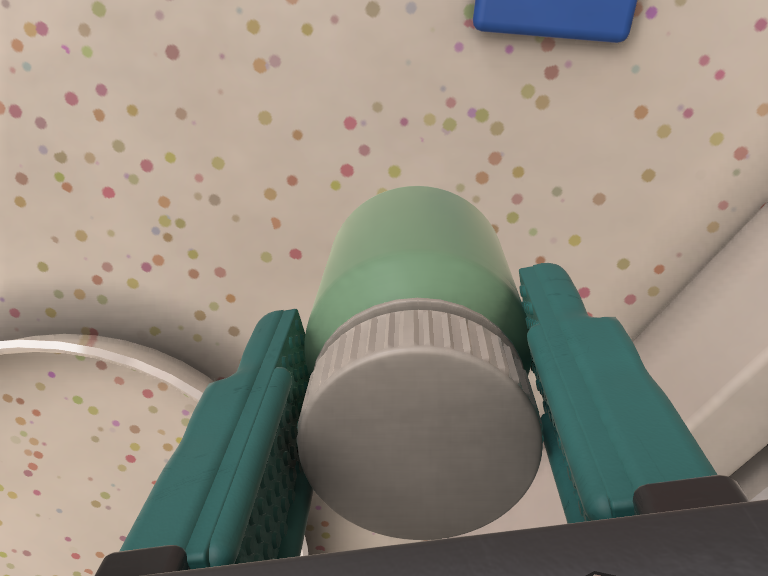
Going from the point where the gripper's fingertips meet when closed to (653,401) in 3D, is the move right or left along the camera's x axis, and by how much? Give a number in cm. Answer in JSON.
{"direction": "right", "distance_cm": 3.2}

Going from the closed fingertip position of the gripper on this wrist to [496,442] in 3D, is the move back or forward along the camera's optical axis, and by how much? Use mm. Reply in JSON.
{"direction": "back", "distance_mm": 39}

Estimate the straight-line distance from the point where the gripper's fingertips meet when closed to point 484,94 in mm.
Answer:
257

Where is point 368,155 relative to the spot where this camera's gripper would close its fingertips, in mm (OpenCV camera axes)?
(-18, -98, 235)

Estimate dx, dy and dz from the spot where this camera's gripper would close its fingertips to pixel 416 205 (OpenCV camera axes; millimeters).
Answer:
(1, -35, 12)

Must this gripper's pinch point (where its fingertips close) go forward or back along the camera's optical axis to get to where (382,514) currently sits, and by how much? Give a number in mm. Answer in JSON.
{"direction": "back", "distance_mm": 30}

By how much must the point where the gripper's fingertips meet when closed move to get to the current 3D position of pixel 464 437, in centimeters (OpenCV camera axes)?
(0.7, 1.6, -4.0)

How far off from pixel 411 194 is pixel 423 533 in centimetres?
9.3

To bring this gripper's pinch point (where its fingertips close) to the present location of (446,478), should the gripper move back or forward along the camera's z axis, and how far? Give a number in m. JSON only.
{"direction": "back", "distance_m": 0.035}

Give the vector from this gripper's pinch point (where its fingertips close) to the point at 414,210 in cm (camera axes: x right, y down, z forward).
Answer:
(0.0, -3.3, 0.8)

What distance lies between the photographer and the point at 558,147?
1.246ft

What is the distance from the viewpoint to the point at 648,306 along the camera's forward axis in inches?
16.76

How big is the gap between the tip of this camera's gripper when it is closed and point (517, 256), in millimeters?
276

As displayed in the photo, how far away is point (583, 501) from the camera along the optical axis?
8.0 centimetres

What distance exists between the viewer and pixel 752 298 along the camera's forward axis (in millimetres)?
355

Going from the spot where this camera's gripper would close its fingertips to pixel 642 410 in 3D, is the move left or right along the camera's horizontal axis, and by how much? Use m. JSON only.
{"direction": "right", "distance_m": 0.030}

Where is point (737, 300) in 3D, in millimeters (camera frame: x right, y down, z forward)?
(215, 8, 364)

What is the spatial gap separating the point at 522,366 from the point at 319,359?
4.3cm

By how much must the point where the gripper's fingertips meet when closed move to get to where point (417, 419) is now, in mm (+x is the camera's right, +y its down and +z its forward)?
(-2, 12, -41)

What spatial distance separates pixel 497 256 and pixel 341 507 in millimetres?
72
